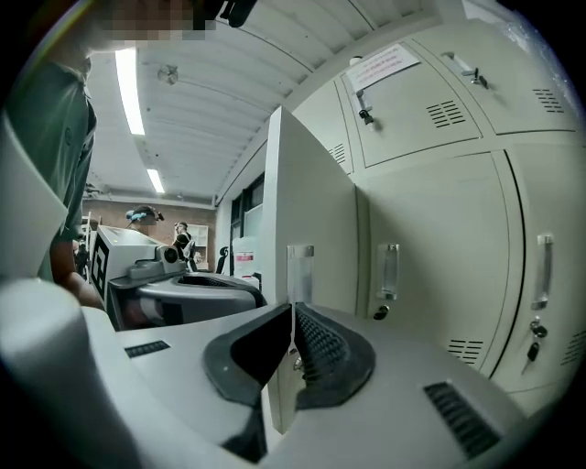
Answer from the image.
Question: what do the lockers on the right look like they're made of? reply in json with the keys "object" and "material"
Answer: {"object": "lockers", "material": "painted metal"}

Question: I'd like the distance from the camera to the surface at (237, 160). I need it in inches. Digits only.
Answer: 93.9

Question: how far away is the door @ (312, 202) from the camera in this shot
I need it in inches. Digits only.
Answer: 5.7

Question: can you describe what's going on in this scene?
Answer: a gripper is in front of a bank of pale lockers, with its dark jaws around the edge of an open locker door. someone in a green short-sleeved top is standing on the left, and there's some grey and white equipment behind. the room has a white ceiling with long strip lights.

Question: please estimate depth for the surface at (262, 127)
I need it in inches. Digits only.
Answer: 63.5

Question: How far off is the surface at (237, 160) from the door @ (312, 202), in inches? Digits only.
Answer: 114.0

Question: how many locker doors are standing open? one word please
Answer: one

